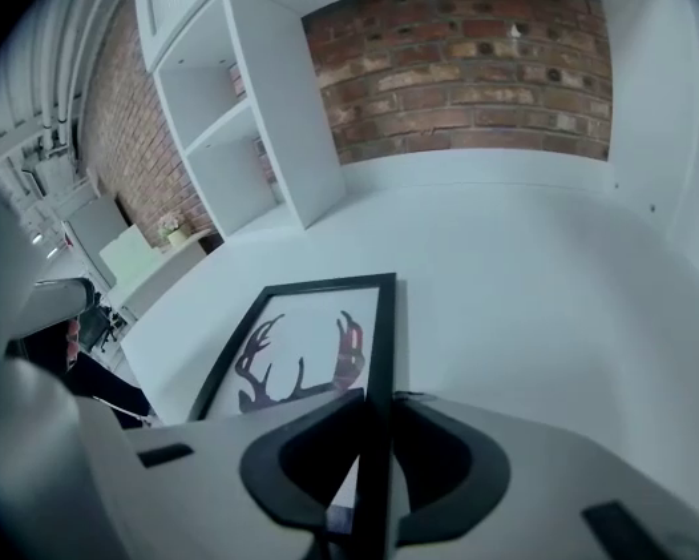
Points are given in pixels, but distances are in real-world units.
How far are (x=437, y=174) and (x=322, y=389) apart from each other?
19.50 inches

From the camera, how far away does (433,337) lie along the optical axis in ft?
0.445

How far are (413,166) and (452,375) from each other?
1.562 feet

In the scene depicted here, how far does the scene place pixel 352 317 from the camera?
0.538ft

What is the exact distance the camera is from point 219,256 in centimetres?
44.2

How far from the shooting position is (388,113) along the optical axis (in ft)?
1.455

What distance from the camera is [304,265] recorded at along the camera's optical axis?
0.277 meters

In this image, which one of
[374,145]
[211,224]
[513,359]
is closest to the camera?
[513,359]

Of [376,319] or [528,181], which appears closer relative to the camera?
[376,319]

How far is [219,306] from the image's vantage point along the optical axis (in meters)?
0.262

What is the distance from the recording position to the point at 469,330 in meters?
0.130

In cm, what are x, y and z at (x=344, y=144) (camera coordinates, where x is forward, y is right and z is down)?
(53.9, -2.2, -40.2)

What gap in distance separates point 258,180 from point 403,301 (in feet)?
2.079

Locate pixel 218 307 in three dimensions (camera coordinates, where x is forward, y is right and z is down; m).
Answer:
(0.260, -0.185, 0.037)

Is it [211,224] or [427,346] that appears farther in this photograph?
[211,224]

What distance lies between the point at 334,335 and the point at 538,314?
0.552 feet

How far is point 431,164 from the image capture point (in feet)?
1.361

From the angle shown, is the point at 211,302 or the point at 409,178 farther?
the point at 409,178

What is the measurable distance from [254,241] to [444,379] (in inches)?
17.94

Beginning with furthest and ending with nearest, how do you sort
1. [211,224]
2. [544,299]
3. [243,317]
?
[211,224]
[243,317]
[544,299]

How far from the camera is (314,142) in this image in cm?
39.9

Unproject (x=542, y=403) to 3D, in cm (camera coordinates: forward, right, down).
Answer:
(7.4, 11.4, 7.4)

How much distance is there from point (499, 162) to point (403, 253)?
0.375 m
